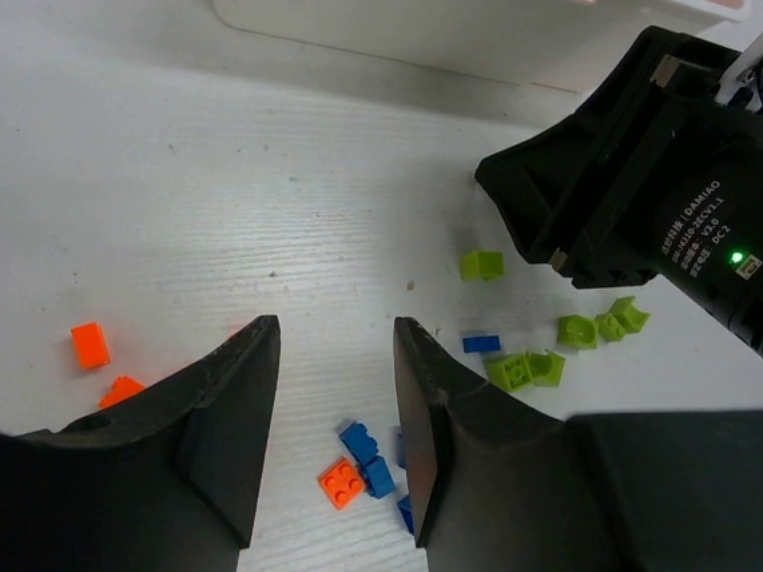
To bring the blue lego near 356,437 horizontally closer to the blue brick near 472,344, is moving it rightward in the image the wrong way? no
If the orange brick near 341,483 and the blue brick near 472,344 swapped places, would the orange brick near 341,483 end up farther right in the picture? yes
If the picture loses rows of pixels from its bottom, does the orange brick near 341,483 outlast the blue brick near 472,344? no
